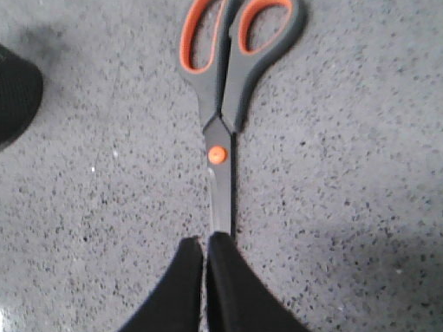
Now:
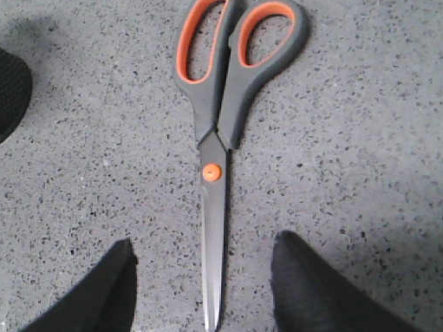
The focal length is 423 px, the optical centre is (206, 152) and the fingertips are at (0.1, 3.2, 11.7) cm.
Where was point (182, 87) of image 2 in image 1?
[186, 78]
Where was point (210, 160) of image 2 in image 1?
[215, 143]
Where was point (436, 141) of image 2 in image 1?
[435, 112]
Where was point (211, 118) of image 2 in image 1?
[215, 103]
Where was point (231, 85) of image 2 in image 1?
[232, 72]
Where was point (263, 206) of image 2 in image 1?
[268, 184]
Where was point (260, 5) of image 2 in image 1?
out of view
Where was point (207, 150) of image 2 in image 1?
[212, 134]
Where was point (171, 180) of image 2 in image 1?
[178, 166]
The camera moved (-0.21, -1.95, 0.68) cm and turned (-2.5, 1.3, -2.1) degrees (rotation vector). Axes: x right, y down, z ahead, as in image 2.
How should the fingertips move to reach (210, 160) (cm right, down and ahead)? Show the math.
Match in image 1: (215, 143)
Lens distortion: small
Corrected for the turn = (215, 143) rotated by (2.5, -1.3, 2.1) degrees = (206, 125)
Shift in y = 125 − 160 = -35 px
Pixels from centre = 125 − 152 = -27 px
Depth = (focal length × move down − pixels from centre × move ahead) ÷ shift = (423 × (-1.95) − (-27) × 0.68) ÷ (-35) = (-824.85 − (-18.36)) ÷ (-35) = -806.49 ÷ (-35) = 23.0 cm
Right of the camera = (x − centre x) × depth ÷ focal length = (210 − 206) × 23.0 ÷ 423 = 0.2 cm
Down from the camera = (y − centre y) × depth ÷ focal length = (160 − 152) × 23.0 ÷ 423 = 0.4 cm
From the fingertips = (right, down, depth) − fingertips = (0.2, 0.4, 23.0) − (0.1, 3.2, 11.7) = (0.1, -2.8, 11.3) cm
Is that point where the fingertips would close? no
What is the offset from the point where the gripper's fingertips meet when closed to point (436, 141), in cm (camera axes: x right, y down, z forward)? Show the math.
Match in image 1: (435, 112)
Lens distortion: small
Corrected for the turn = (435, 112) rotated by (2.5, -1.3, 2.1) degrees = (425, 102)
Shift in y = 102 − 141 = -39 px
Pixels from centre = 102 − 152 = -50 px
Depth = (focal length × move down − pixels from centre × move ahead) ÷ shift = (423 × (-1.95) − (-50) × 0.68) ÷ (-39) = (-824.85 − (-34)) ÷ (-39) = -790.85 ÷ (-39) = 20.3 cm
Right of the camera = (x − centre x) × depth ÷ focal length = (436 − 206) × 20.3 ÷ 423 = 11.0 cm
Down from the camera = (y − centre y) × depth ÷ focal length = (141 − 152) × 20.3 ÷ 423 = -0.5 cm
From the fingertips = (right, down, depth) − fingertips = (11.0, -0.5, 20.3) − (0.1, 3.2, 11.7) = (10.9, -3.7, 8.6) cm
Is that point where the fingertips would close? no
